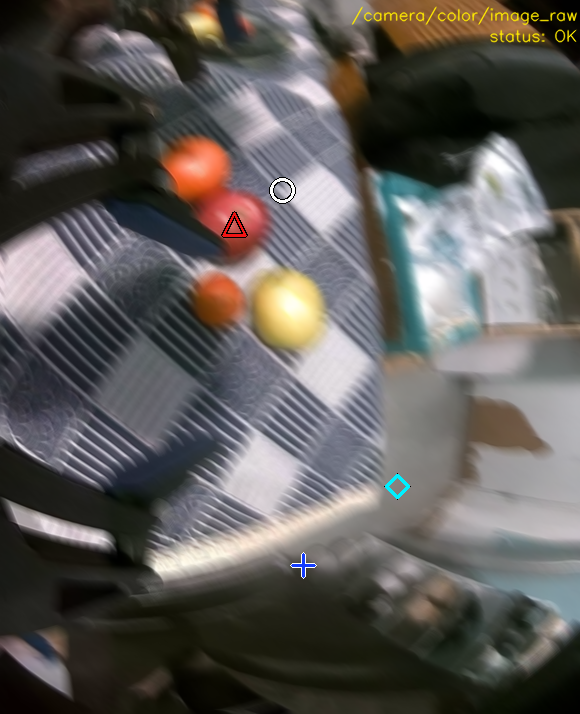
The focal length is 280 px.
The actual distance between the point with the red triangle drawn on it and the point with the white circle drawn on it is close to 12.4 cm.
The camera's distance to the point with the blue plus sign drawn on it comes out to 73.9 cm.
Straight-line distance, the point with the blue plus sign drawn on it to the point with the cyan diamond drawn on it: 52.9 cm.
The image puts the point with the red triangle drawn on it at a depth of 21.0 cm.
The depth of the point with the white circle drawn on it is 29.3 cm.
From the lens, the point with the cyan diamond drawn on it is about 102.0 cm away.
